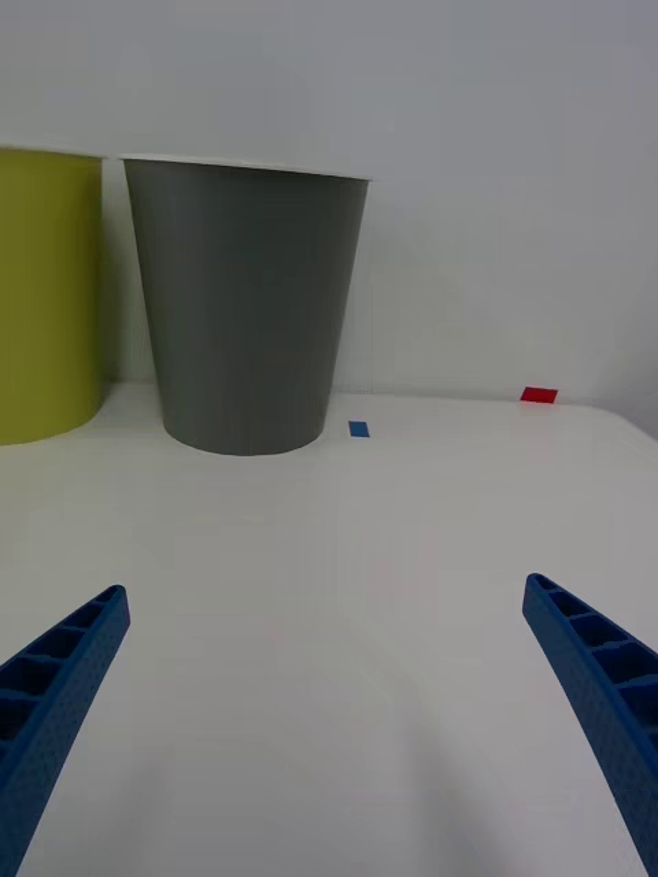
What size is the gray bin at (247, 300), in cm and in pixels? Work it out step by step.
Real size: about 22.7 cm
Edge pixels: (223, 454), (246, 167)
Apparent size = sqrt((246 - 223)^2 + (454 - 167)^2) = 288 px
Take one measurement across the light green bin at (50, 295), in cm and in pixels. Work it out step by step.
Real size: about 22.4 cm
Edge pixels: (50, 152), (50, 435)
Apparent size = 435 - 152 = 283 px
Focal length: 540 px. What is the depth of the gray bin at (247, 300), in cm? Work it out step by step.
Distance from the camera = focal length * real size / apparent size = 540 * 22.7 / 288 = 42.6 cm
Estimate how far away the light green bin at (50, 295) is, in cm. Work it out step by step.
Distance from the camera = focal length * real size / apparent size = 540 * 22.4 / 283 = 42.7 cm
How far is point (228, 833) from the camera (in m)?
0.197
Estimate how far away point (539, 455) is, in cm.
52.6
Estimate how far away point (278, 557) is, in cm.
34.8
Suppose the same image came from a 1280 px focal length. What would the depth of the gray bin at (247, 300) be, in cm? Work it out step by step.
Distance from the camera = focal length * real size / apparent size = 1280 * 22.7 / 288 = 100.9 cm
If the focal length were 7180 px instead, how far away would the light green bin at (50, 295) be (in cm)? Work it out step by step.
Distance from the camera = focal length * real size / apparent size = 7180 * 22.4 / 283 = 568.3 cm
